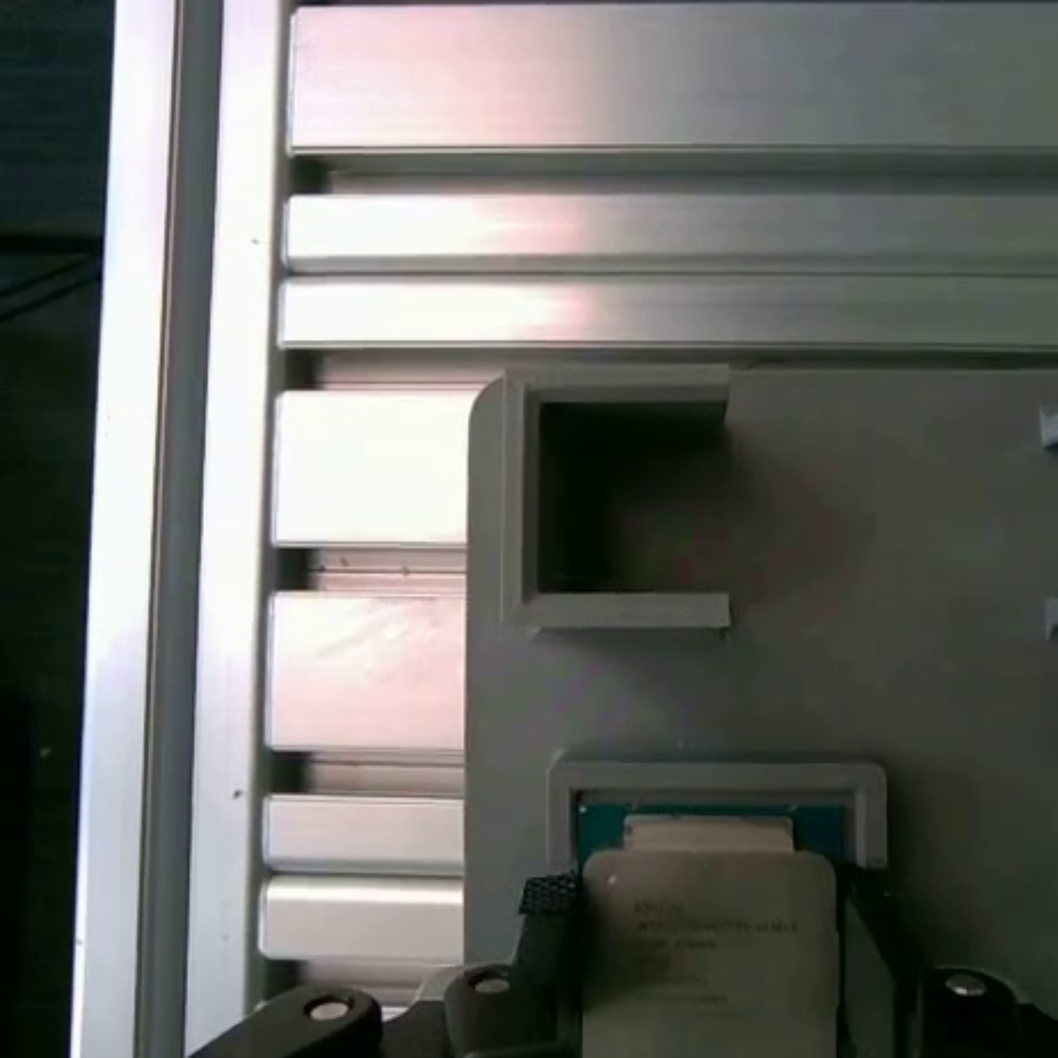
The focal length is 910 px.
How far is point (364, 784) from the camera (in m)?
0.178
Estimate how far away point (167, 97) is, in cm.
18.4
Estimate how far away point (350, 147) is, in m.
0.182
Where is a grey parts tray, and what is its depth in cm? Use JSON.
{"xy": [887, 526], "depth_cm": 16.9}
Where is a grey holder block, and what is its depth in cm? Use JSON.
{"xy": [581, 428], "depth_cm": 15.3}
